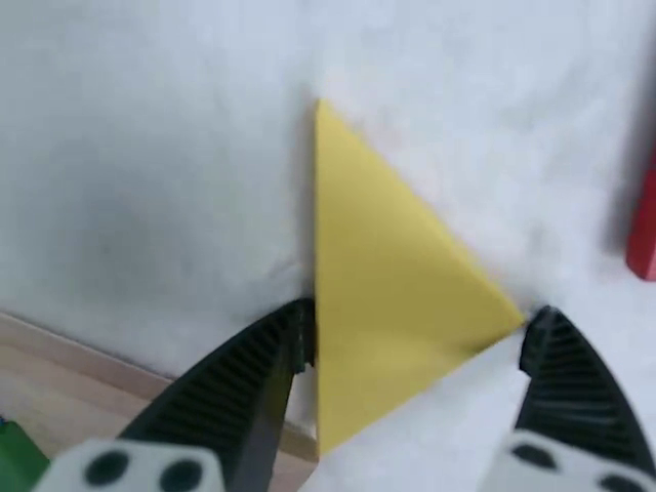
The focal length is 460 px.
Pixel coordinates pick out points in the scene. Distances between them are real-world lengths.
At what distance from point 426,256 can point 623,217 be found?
0.043m

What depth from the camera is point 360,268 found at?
0.109 meters

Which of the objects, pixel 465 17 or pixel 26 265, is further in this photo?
pixel 26 265

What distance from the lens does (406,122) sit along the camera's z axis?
96 mm

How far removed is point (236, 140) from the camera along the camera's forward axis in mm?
101

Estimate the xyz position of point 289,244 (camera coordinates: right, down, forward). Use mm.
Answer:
(-8, 1, 112)

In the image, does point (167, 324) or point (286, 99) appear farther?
point (167, 324)

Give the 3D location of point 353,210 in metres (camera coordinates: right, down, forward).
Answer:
(0.007, -0.006, 0.102)

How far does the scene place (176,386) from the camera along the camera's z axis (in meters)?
0.092

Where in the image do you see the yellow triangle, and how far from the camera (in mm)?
(390, 288), 111 mm

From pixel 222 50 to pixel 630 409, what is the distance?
0.335ft

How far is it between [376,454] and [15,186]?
124mm

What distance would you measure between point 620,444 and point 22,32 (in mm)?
136

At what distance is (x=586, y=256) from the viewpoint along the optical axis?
0.353 ft

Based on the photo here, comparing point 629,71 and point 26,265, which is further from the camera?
point 26,265

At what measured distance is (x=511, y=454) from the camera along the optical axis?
0.073 meters

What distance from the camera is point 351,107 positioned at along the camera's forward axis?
0.314ft

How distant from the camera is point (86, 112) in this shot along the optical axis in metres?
0.101
